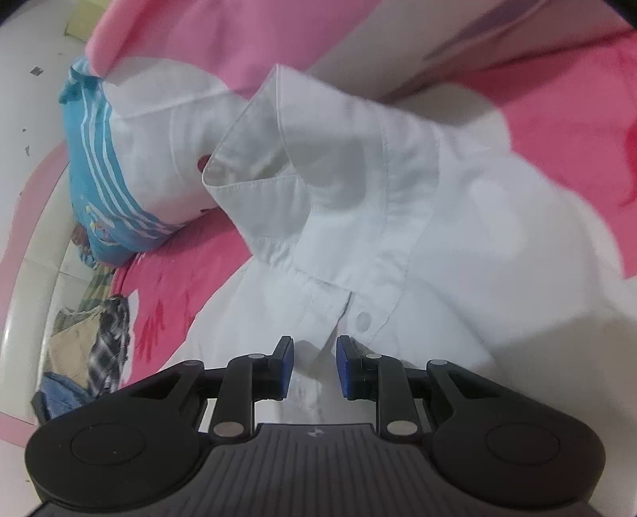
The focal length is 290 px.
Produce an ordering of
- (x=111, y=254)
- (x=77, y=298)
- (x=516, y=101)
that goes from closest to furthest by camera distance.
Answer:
(x=516, y=101) → (x=111, y=254) → (x=77, y=298)

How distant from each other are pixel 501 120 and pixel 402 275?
10.0cm

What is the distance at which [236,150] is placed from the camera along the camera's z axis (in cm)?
15.3

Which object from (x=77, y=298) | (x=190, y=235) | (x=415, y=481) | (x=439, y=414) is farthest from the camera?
(x=77, y=298)

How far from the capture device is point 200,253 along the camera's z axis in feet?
1.031

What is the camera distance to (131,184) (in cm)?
21.1

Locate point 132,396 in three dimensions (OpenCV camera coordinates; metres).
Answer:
(-0.050, 0.033, 0.064)

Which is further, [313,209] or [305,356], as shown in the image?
[313,209]

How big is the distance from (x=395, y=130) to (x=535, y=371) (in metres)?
0.120

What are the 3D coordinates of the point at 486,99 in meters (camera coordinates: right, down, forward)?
(0.094, -0.096, 0.124)

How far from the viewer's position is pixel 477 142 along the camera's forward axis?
124mm

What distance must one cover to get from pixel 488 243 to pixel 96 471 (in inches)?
5.68

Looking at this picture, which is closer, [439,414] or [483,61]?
[439,414]

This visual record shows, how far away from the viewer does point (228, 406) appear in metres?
0.066

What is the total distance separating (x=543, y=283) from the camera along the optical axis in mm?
87

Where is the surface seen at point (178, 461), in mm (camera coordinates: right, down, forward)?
(-26, 35, 43)

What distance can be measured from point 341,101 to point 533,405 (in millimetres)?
136

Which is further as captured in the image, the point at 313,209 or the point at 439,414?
the point at 313,209

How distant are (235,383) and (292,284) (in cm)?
10.4

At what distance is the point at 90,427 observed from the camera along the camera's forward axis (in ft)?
0.148

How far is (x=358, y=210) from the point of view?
158mm

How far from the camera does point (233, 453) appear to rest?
4.8 cm
